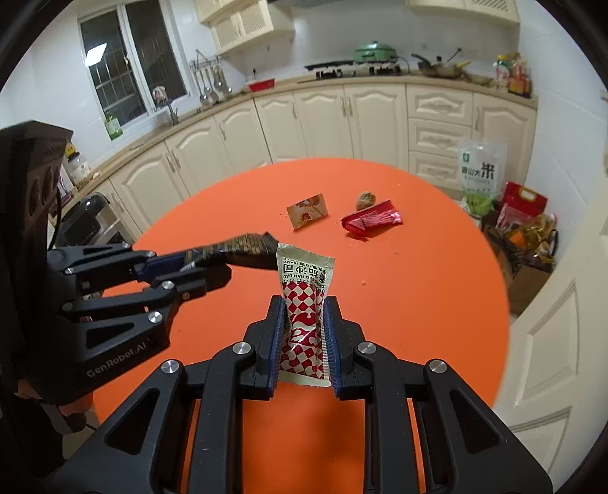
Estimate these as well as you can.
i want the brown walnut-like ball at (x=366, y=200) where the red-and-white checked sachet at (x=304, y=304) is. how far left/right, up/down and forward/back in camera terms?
left: 7.8 centimetres, then down: 8.5 centimetres, then back: 16.2 centimetres
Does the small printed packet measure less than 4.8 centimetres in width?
yes
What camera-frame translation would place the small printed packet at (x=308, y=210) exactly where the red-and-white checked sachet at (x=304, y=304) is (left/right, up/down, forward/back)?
left: 0.7 centimetres, then down: 7.4 centimetres, then back: 17.7 centimetres
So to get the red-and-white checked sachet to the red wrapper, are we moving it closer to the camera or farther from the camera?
farther
